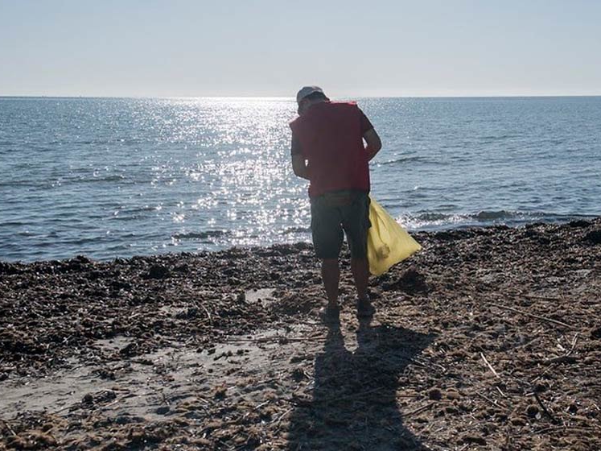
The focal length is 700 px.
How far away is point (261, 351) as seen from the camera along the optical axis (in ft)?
18.3

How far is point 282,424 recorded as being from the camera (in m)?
4.26

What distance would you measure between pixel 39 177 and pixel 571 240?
22.3 m

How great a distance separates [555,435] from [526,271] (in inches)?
180

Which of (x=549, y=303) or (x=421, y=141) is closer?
(x=549, y=303)

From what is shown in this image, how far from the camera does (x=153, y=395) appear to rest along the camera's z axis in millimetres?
4762

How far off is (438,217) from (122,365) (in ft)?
44.4

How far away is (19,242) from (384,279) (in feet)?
33.6

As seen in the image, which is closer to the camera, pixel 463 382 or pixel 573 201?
pixel 463 382

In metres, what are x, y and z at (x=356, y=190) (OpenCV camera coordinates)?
(0.49, -0.31, 6.26)

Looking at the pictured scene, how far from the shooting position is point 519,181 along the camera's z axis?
24.9 meters

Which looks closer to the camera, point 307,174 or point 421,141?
point 307,174

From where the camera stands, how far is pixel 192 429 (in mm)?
4217

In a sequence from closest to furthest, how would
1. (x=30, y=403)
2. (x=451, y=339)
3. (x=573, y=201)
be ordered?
(x=30, y=403), (x=451, y=339), (x=573, y=201)

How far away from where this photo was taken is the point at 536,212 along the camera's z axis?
18.1 m

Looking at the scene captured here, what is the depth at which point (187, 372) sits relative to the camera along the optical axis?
5181 mm

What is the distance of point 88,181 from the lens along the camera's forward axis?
27.0 metres

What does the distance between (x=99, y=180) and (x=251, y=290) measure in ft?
67.9

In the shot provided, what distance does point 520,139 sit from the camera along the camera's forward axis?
49888mm

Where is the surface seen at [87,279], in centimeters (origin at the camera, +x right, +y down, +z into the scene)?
(-277, 69, 918)

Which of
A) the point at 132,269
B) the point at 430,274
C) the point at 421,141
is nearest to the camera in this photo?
the point at 430,274

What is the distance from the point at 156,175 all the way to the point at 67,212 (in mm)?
10735

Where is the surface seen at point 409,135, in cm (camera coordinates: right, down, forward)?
(924, -757, 5933)
